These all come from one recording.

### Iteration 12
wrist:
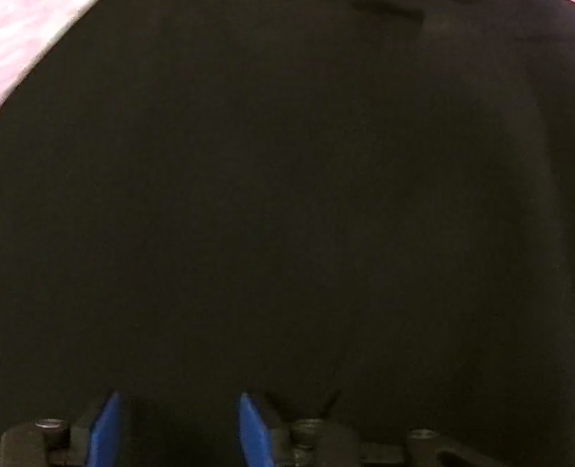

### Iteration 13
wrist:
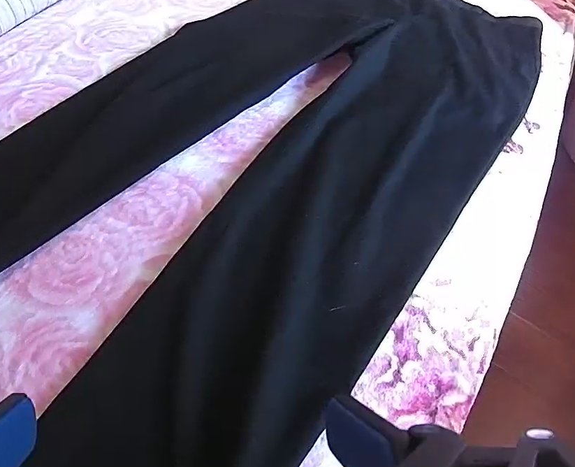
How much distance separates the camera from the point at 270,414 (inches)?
Around 14.6in
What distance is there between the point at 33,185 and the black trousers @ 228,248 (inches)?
Around 9.3in
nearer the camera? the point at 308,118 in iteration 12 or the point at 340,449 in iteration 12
The point at 340,449 in iteration 12
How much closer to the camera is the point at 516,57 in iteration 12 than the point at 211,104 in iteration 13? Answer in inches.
14.8in
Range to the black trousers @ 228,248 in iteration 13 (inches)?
Around 18.4in
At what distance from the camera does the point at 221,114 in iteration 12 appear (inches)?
Around 8.4in
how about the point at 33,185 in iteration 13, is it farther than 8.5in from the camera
Yes
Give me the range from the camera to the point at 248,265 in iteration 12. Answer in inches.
Around 7.2in
